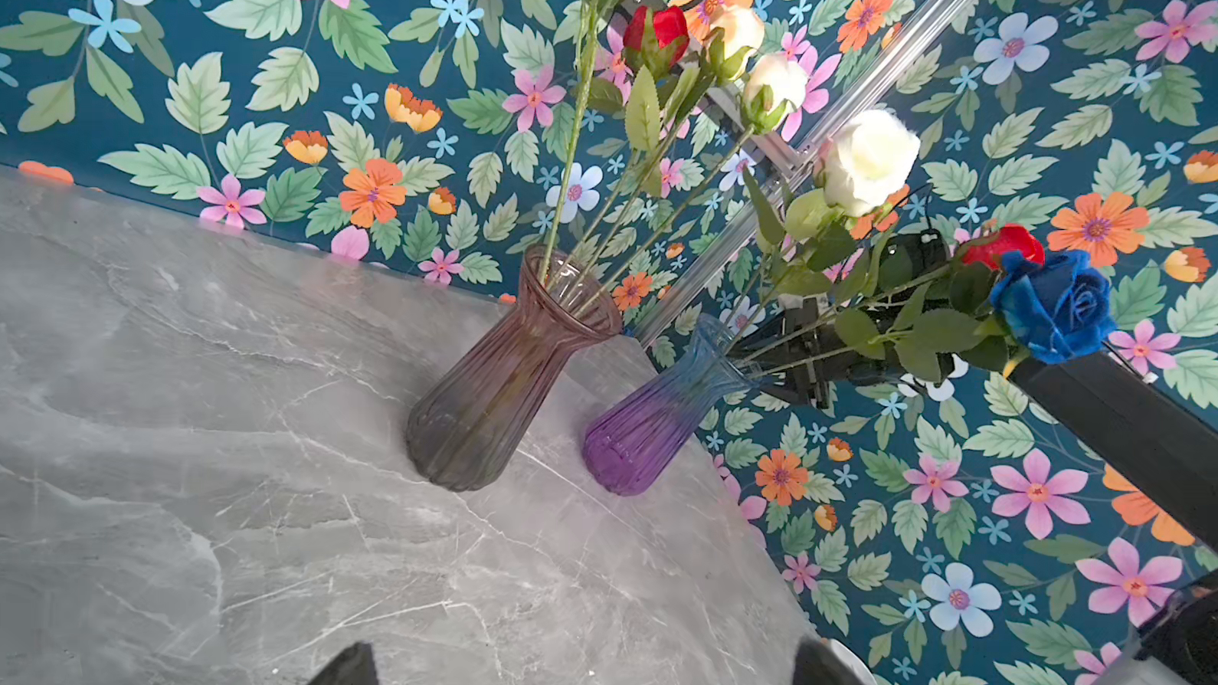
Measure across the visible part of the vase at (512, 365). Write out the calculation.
Real size ≈ 22.6 cm
Endpoints: (422, 475), (585, 277)
Size in pixels = √((585 − 422)² + (475 − 277)²) = 256 px
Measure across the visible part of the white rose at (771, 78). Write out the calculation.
Real size ≈ 5.1 cm
Endpoints: (749, 76), (807, 83)
Size in pixels = √((807 − 749)² + (83 − 76)²) = 58 px
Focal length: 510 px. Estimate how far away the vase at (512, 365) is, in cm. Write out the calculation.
Distance from the camera = focal length × real size ÷ size in pixels = 510 × 22.6 ÷ 256 = 45.0 cm
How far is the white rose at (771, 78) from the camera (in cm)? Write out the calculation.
Distance from the camera = focal length × real size ÷ size in pixels = 510 × 5.1 ÷ 58 = 44.8 cm
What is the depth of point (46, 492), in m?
0.296
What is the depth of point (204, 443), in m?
0.371
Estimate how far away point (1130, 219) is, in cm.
62.7
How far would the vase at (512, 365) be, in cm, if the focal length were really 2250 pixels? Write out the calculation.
Distance from the camera = focal length × real size ÷ size in pixels = 2250 × 22.6 ÷ 256 = 198.6 cm
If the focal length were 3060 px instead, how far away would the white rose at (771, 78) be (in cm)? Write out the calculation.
Distance from the camera = focal length × real size ÷ size in pixels = 3060 × 5.1 ÷ 58 = 269.1 cm
